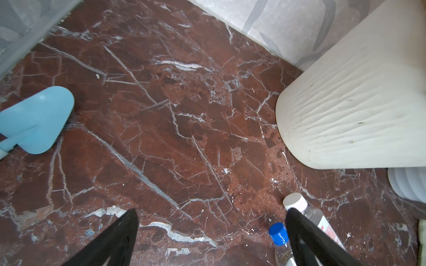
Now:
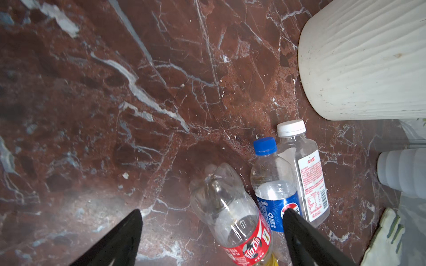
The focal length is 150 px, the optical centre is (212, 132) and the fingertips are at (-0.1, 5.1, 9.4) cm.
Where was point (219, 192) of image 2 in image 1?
out of view
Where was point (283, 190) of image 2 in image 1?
out of view
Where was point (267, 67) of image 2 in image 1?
[258, 156]
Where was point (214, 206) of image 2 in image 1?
out of view
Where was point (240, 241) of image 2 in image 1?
out of view
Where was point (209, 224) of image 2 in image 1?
out of view
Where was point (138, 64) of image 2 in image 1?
[170, 214]
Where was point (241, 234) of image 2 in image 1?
out of view
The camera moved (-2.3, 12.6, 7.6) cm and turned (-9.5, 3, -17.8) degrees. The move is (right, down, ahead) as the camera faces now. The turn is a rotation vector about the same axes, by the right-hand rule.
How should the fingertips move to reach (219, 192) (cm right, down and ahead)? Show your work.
In image 1: out of view, so can't triangulate
Estimated depth ≈ 15.0 cm
Right of the camera ≈ 0.8 cm
Down from the camera ≈ 5.6 cm
From the fingertips = (right, down, depth) − fingertips = (0.8, 5.6, 15.0) − (-0.1, 5.1, 9.4) = (0.9, 0.5, 5.6) cm
Between the fingers? no
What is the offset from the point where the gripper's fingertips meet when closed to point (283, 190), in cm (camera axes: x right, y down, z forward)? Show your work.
In image 1: out of view, so can't triangulate
Estimated depth ≈ 19.0 cm
Right of the camera ≈ 9.1 cm
Down from the camera ≈ 6.9 cm
From the fingertips = (right, down, depth) − fingertips = (9.1, 6.9, 19.0) − (-0.1, 5.1, 9.4) = (9.2, 1.8, 9.6) cm
Between the fingers? no
